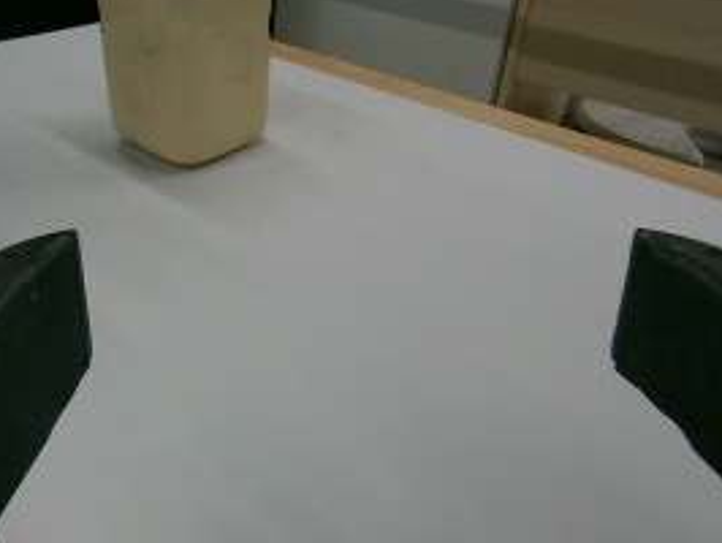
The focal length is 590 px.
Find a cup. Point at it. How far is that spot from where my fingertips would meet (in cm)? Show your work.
Where the fingertips would meet: pixel (346, 251), depth ≈ 11.2 cm
Cup: pixel (183, 1), depth ≈ 30.3 cm
Forward = object depth - fingertip depth = 30.3 - 11.2 = 19.1 cm
Right of the fingertips ≈ -6.9 cm
Down from the fingertips ≈ -11.7 cm
Total distance = sqrt(forward^2 + right^2 + down^2) = sqrt(19.1^2 + (-6.9)^2 + (-11.7)^2) = 23.4 cm
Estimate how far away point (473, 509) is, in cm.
17.9
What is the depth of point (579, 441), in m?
0.202
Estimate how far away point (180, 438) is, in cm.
19.6
